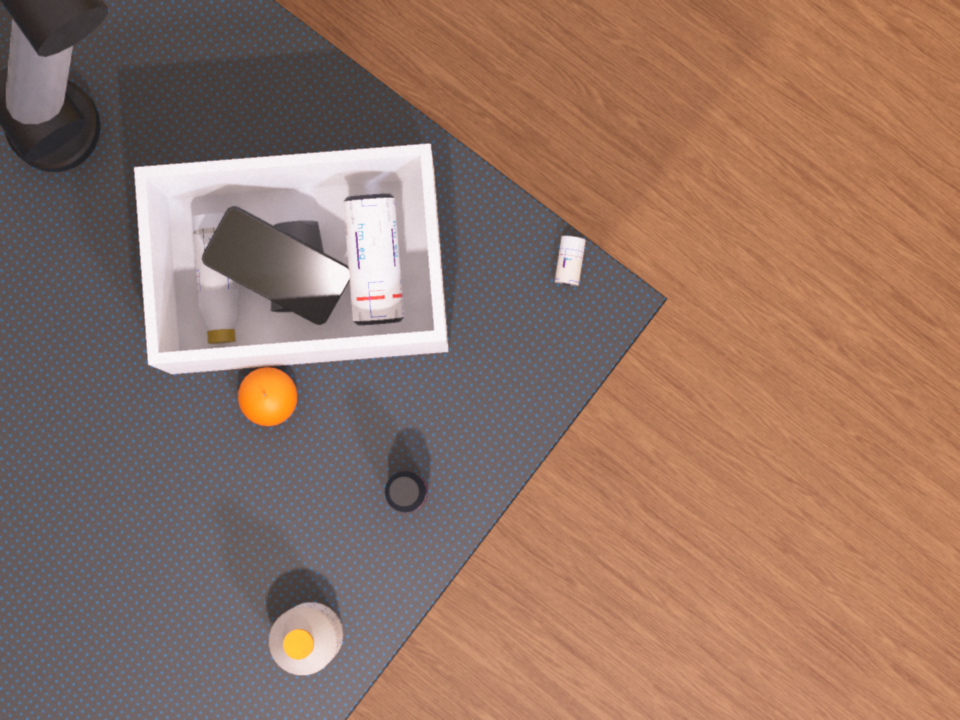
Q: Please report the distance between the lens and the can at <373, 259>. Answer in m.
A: 2.30 m.
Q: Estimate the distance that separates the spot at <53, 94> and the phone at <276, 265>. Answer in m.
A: 0.29 m.
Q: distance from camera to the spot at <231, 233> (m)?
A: 2.32 m.
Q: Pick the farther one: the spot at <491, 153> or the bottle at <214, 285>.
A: The spot at <491, 153>.
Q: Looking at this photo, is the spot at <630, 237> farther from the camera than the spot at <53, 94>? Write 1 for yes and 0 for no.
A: 1
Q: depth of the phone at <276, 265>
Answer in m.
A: 2.33 m.
